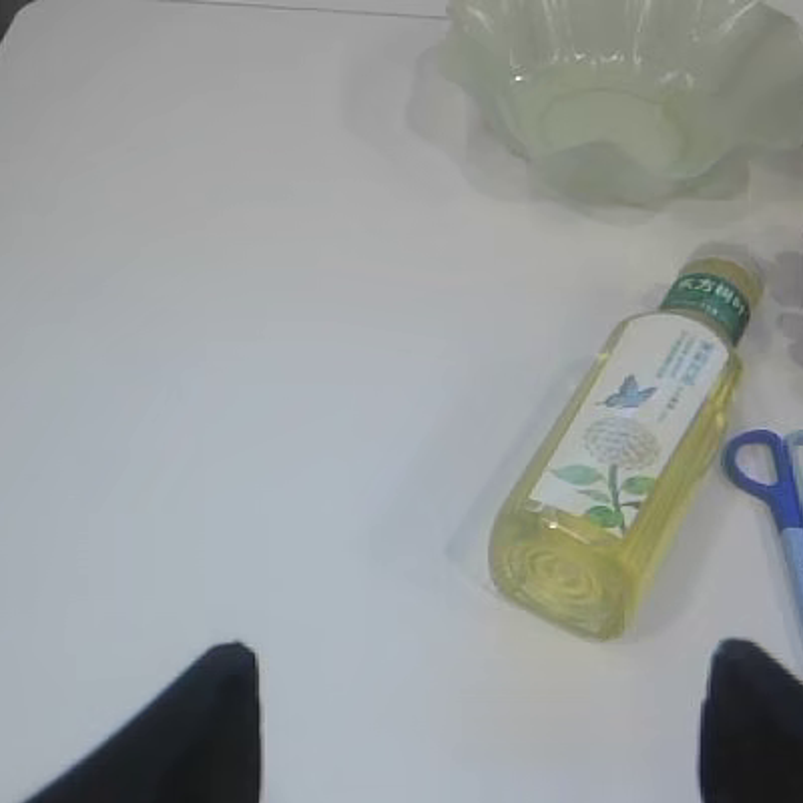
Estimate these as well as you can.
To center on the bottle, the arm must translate right.
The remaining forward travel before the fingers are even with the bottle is 24.2 cm.
